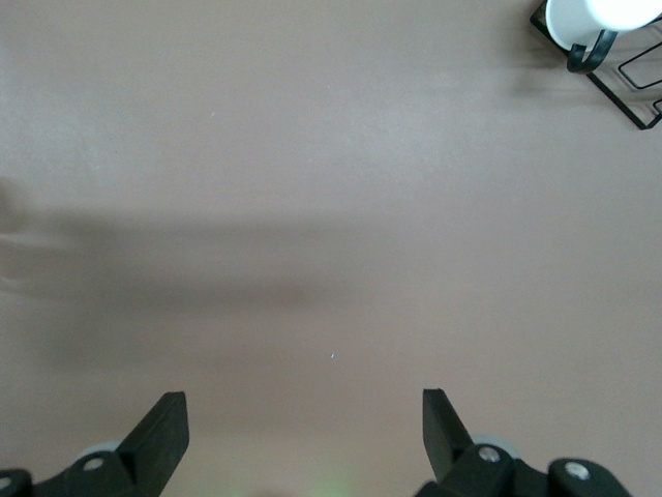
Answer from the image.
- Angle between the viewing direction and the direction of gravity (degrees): 11 deg
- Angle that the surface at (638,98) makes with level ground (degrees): 2 deg
